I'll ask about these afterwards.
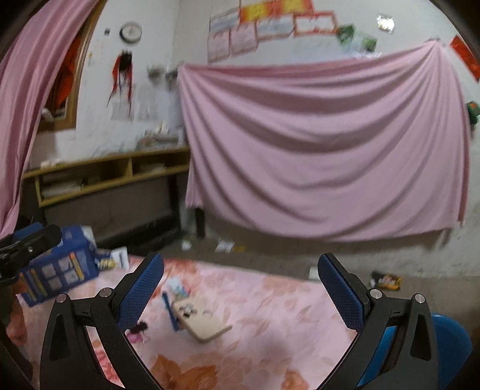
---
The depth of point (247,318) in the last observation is 20.9 centimeters.
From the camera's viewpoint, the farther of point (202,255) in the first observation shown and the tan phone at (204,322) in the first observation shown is point (202,255) in the first observation shown.
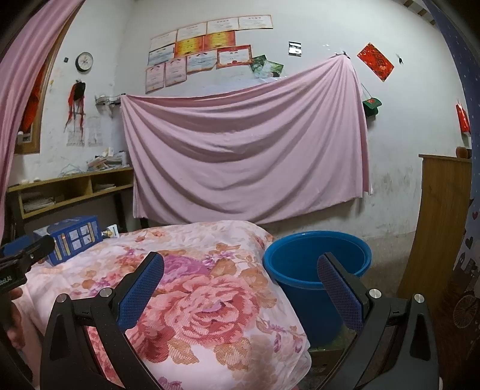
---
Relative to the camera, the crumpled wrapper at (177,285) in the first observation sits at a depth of 26.9 centimeters.
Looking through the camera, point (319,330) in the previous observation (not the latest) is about 16.6 centimeters away.
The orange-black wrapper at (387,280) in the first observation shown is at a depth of 74.2 centimeters.
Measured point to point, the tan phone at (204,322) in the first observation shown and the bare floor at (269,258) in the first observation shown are 99.2 centimeters apart.
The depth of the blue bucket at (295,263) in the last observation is 50.4 centimeters.
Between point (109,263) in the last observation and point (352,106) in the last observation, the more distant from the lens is point (352,106) in the last observation.
